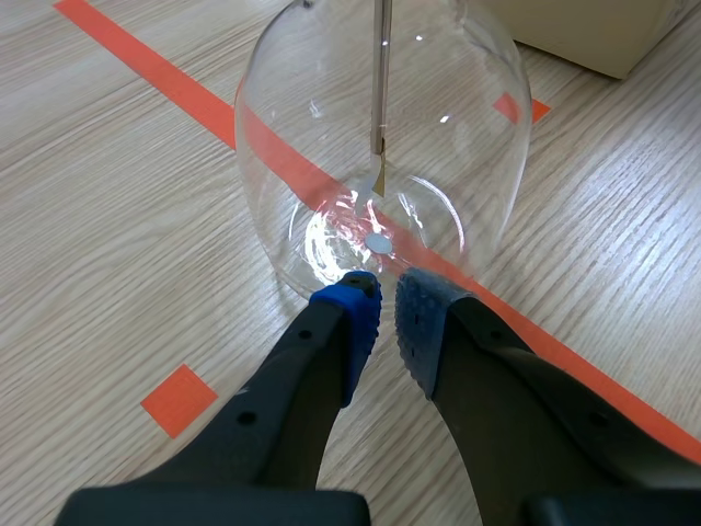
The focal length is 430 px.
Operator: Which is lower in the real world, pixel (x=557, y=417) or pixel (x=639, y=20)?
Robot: pixel (x=639, y=20)
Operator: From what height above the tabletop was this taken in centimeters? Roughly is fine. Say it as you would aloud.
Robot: fifteen centimetres
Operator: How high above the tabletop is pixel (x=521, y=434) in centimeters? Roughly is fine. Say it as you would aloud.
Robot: seven centimetres
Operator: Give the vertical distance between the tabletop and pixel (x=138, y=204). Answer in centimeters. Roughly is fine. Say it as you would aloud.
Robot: zero centimetres
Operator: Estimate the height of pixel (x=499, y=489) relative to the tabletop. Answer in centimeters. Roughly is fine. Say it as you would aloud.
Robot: six centimetres
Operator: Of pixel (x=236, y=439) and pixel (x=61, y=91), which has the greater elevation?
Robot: pixel (x=236, y=439)
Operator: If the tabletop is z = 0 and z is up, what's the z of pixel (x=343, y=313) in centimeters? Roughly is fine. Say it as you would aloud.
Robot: six centimetres
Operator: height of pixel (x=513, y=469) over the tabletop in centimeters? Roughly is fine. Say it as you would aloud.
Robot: six centimetres
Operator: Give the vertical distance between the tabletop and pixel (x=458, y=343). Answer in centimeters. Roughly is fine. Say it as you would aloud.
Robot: six centimetres
